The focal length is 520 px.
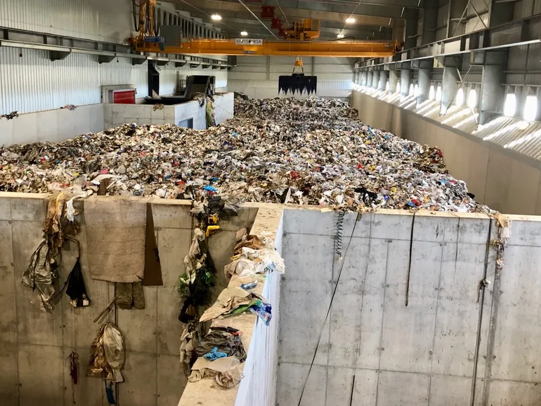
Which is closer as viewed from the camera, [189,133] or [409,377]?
[409,377]

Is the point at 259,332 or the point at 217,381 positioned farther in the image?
the point at 259,332

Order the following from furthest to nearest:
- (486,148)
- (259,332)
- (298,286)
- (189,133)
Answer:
(189,133), (486,148), (298,286), (259,332)

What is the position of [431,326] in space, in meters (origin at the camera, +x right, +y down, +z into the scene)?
(2.41, 1.84, 7.91)

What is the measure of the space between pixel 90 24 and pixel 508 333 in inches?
655

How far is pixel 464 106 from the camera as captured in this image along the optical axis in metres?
18.3

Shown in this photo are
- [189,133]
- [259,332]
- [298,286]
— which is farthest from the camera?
[189,133]

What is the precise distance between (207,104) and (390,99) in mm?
10396

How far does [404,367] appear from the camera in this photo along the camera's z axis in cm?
805

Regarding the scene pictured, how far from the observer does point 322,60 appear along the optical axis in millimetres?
44554

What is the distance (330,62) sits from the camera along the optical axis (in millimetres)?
45080

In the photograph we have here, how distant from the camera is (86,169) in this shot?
11552 millimetres

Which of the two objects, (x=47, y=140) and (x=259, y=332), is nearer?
(x=259, y=332)

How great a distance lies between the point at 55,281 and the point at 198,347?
4.05 metres

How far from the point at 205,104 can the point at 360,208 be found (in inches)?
746

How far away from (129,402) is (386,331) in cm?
419

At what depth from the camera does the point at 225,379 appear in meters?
4.27

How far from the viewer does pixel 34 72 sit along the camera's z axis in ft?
50.3

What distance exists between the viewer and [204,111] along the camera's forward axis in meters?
25.3

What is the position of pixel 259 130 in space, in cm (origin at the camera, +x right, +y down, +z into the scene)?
(-42, -290, 2083)

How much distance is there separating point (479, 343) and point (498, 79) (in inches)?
383

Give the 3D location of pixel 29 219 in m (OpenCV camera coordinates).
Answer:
(-3.63, 0.25, 7.75)

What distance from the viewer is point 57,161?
12246 millimetres
